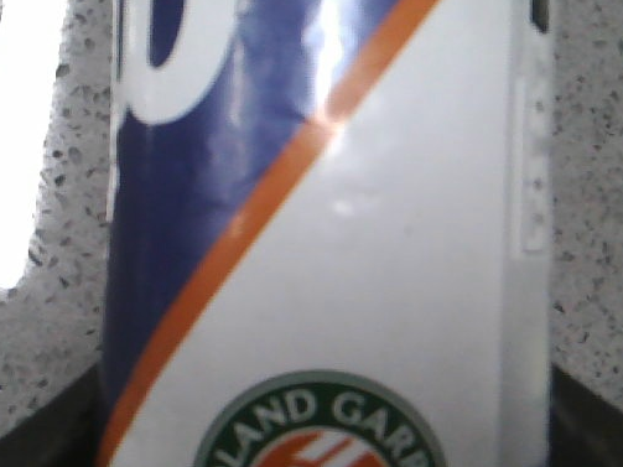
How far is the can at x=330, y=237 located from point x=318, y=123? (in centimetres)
1.2 centimetres.
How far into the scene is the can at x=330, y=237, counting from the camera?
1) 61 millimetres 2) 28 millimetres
1) 61 millimetres
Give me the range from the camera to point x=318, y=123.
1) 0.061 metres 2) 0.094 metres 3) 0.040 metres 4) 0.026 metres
1) 0.061 metres
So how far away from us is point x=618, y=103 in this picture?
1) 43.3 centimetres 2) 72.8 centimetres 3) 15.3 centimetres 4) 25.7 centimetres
3) 15.3 centimetres
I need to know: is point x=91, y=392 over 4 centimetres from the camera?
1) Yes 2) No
1) Yes
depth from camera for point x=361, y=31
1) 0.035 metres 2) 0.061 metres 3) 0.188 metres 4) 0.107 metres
2) 0.061 metres
